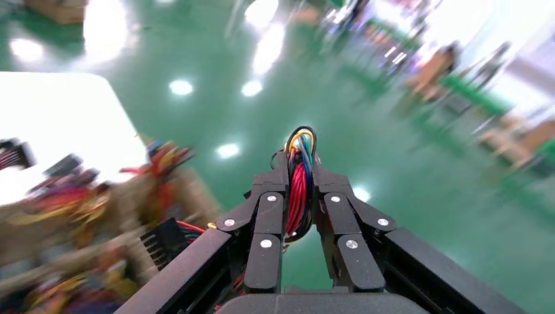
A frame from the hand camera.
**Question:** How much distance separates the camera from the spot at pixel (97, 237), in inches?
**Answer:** The z-distance from the camera to the spot at pixel (97, 237) is 15.8 inches.

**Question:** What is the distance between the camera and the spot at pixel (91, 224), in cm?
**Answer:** The camera sees the spot at pixel (91, 224) at a depth of 38.7 centimeters.

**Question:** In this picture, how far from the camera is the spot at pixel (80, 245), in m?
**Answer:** In camera coordinates, the spot at pixel (80, 245) has a depth of 0.390 meters.

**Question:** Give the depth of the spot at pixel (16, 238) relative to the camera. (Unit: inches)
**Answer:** Along the camera's viewing axis, the spot at pixel (16, 238) is 13.4 inches out.

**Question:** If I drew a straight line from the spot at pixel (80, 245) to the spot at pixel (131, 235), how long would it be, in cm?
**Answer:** The vector from the spot at pixel (80, 245) to the spot at pixel (131, 235) has a length of 7.1 centimeters.

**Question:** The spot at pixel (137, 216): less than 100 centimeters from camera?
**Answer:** Yes.

